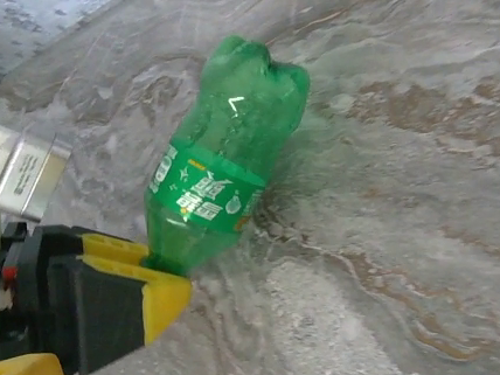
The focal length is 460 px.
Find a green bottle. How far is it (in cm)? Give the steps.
Position in the image: (212, 174)
Edges: (168, 271), (269, 57)
Span in the image = sqrt((269 - 168)^2 + (271 - 57)^2) = 237 px
Physical span ≈ 13.5 cm
Distance from the camera = focal length * physical span / span in the image = 460 * 13.5 / 237 = 26.2 cm
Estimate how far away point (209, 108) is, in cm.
24.4
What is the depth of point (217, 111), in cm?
24.3
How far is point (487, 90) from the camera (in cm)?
23.1
